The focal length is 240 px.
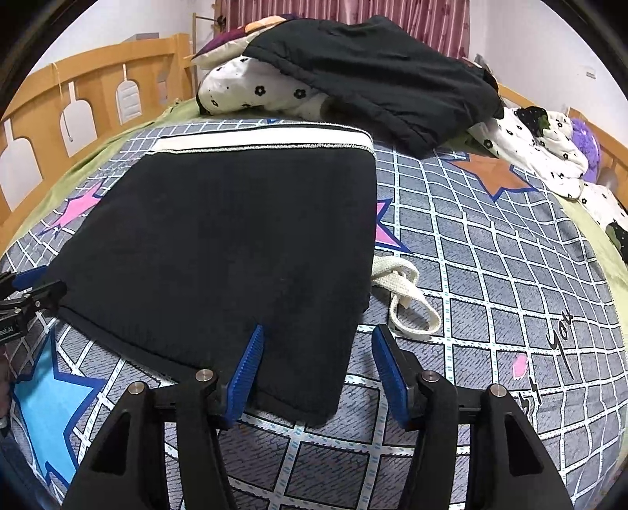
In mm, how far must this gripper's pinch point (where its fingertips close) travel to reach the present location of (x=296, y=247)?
51

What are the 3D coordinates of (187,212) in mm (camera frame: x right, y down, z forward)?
(-100, -41, 163)

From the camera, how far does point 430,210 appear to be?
9.70 inches

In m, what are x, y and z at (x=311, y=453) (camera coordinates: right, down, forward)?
(-0.004, 0.095, 0.096)

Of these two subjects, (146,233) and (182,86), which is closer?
(146,233)

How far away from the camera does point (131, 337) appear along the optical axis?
4.13 inches

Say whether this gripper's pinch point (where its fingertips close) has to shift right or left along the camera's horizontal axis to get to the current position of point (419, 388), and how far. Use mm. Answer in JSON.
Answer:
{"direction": "right", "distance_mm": 34}

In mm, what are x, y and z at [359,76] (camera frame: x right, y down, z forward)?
(73, -339, 328)

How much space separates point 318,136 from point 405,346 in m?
0.195

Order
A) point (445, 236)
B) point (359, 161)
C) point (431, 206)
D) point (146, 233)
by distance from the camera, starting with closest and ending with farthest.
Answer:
point (146, 233) < point (359, 161) < point (445, 236) < point (431, 206)

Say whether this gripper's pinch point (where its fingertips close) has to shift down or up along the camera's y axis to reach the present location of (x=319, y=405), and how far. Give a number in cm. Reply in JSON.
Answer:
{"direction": "down", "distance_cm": 2.8}

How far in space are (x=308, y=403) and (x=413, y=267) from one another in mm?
108

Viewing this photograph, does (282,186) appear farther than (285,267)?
Yes

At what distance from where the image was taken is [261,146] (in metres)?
0.211

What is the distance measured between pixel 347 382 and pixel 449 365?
68 mm

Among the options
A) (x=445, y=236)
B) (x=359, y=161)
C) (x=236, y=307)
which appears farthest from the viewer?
(x=445, y=236)

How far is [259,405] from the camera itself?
0.105 metres

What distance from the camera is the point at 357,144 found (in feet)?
0.644

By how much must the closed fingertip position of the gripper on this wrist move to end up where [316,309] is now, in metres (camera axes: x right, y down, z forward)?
(-0.002, -0.015, -0.010)

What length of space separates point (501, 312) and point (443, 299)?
5.9 cm

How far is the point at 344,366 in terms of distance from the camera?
0.109 metres

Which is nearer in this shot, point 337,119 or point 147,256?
point 147,256

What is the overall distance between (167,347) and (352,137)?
0.223m

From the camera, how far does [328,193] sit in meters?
0.163

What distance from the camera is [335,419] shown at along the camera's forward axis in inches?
4.25

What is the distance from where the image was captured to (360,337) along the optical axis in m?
0.143

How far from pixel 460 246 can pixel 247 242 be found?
0.647 feet
